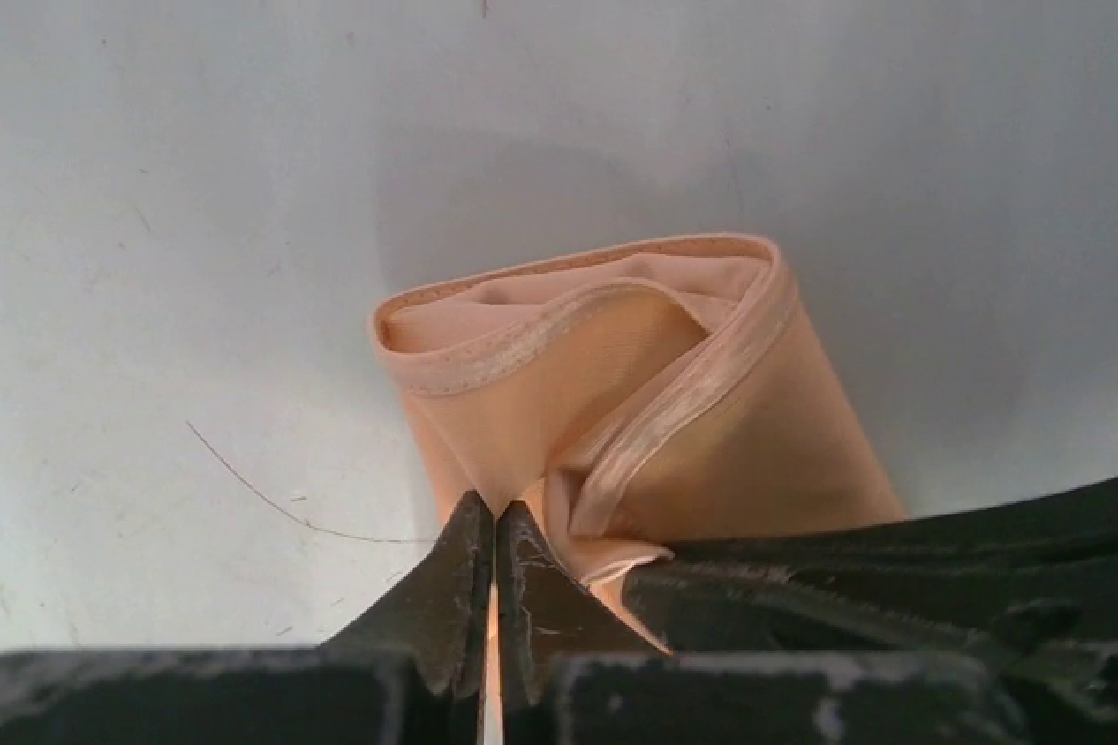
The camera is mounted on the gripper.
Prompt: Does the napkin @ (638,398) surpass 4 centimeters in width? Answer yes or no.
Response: yes

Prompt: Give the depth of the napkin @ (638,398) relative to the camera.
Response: 13.6 centimeters

